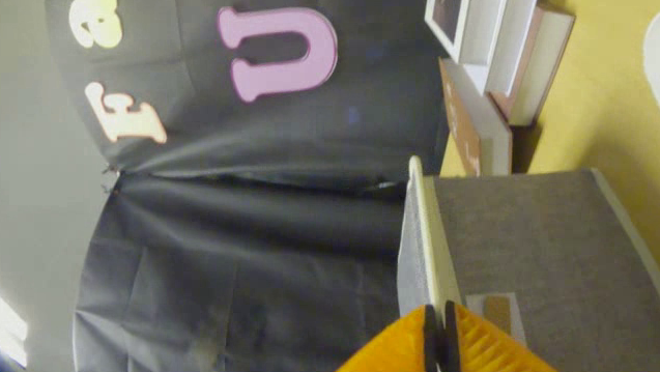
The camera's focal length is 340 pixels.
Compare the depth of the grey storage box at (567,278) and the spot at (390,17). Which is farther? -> spot at (390,17)
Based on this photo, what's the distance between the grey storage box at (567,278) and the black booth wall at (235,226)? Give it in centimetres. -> 93.2
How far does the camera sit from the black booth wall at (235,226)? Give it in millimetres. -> 986
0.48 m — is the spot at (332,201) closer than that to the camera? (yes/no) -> no
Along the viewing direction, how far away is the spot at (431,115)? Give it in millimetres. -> 868
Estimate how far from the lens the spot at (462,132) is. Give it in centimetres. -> 44.0
